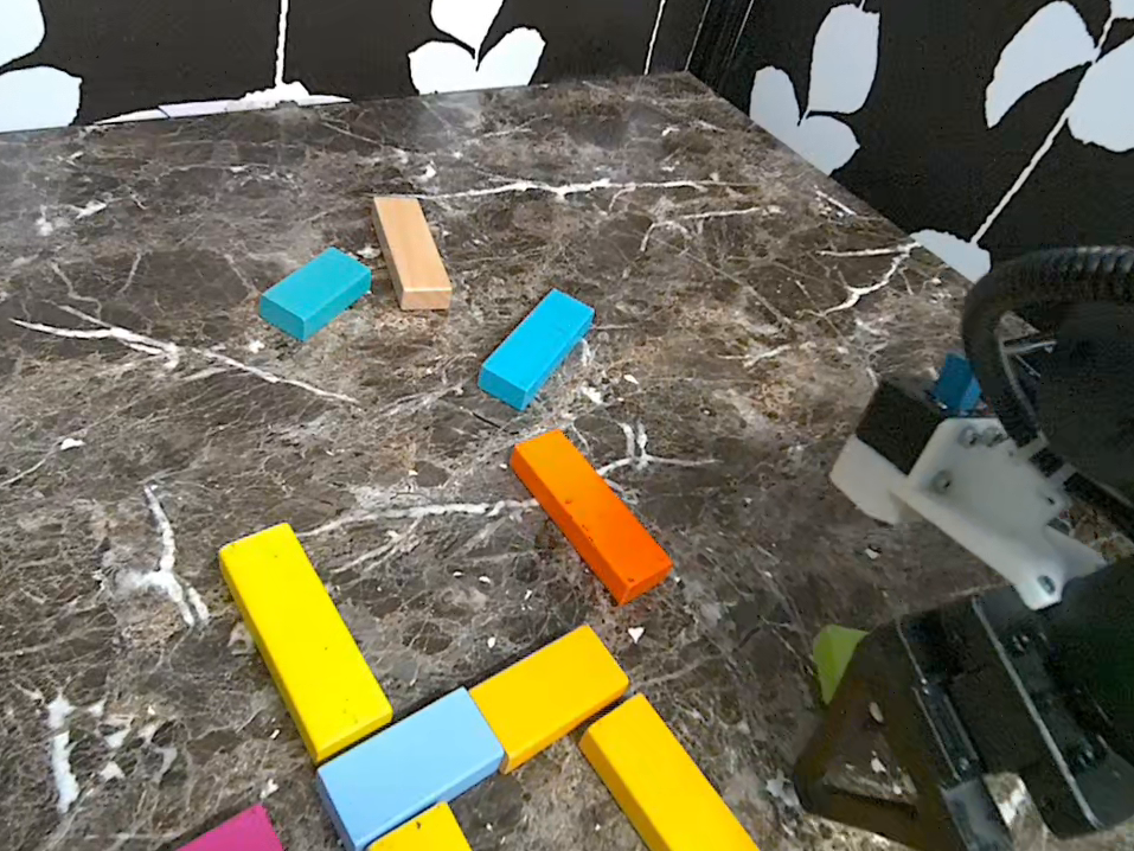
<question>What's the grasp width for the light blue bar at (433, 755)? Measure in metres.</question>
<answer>0.03 m</answer>
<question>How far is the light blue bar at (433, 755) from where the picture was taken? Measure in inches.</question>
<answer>11 in</answer>
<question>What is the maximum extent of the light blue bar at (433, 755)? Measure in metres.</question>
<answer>0.06 m</answer>
